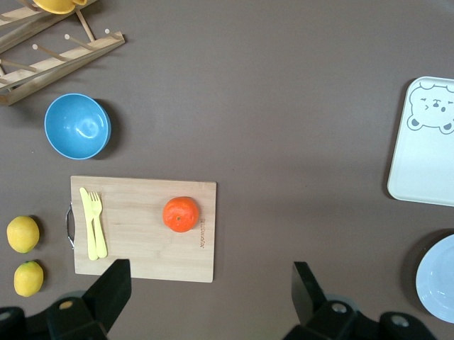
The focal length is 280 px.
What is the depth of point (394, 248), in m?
0.63
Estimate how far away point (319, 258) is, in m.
0.64
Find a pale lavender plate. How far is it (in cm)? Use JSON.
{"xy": [440, 280], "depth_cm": 62.9}
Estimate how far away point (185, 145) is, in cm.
61.3
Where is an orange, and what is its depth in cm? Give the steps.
Pixel: (181, 214)
Endpoints: (162, 214), (199, 214)
Size in the image = 199 - 162 = 37 px
True size: about 7.7 cm
Depth = focal length * true size / size in the image = 280 * 7.7 / 37 = 58.3 cm
